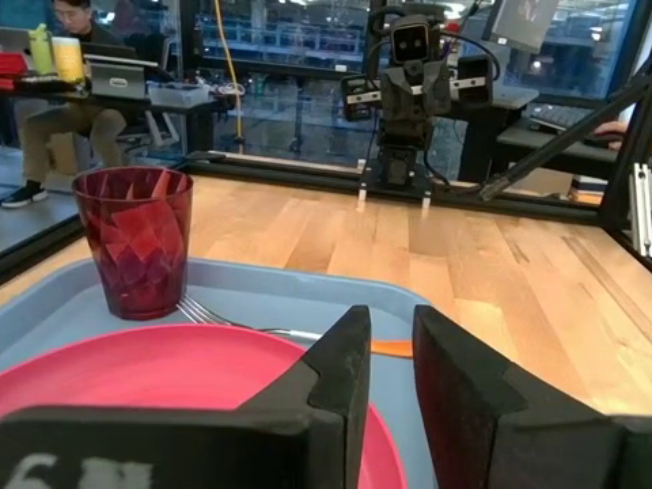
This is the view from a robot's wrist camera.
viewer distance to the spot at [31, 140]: 110 inches
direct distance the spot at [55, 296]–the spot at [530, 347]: 16 inches
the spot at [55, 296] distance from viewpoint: 15 inches
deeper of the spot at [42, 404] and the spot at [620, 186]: The spot at [620, 186]
